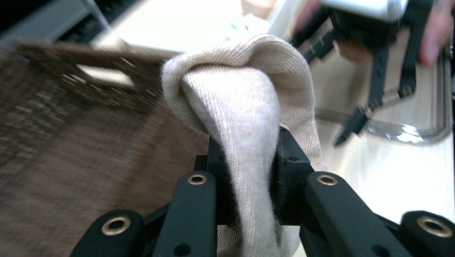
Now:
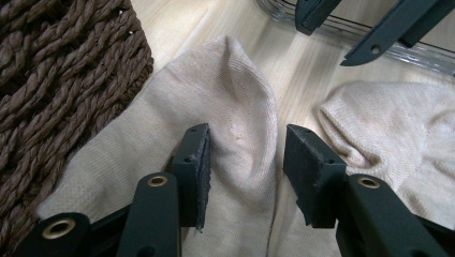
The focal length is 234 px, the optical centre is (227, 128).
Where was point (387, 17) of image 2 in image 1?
moved
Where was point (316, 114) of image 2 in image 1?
hidden
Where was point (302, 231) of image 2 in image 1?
hidden
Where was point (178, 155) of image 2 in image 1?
on the gripper
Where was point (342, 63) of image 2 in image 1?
moved
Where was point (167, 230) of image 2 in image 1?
on the gripper
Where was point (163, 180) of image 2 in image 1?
on the gripper
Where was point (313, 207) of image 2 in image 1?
on the gripper
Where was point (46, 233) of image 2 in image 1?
on the gripper
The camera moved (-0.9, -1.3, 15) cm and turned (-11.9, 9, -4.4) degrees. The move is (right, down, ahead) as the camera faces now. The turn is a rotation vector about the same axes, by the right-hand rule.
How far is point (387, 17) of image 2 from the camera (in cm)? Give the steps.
In image 1: it moved, so can't triangulate
Depth ≈ 7.8 cm
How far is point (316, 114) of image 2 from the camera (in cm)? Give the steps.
In image 1: hidden, so can't triangulate
Depth ≈ 12.4 cm
